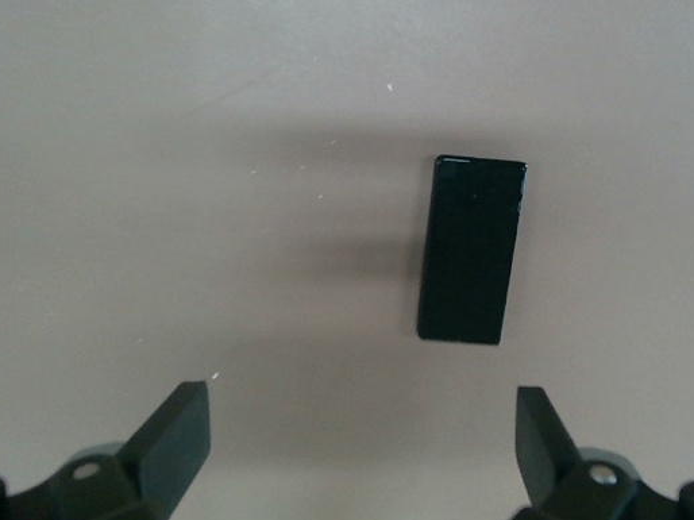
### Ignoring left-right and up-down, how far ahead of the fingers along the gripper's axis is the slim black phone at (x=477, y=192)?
0.252 metres or so.

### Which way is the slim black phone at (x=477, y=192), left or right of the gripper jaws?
Right, as far as I can tell.

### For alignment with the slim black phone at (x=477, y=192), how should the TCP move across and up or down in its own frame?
Shift 0.072 metres to the right and 0.042 metres up.

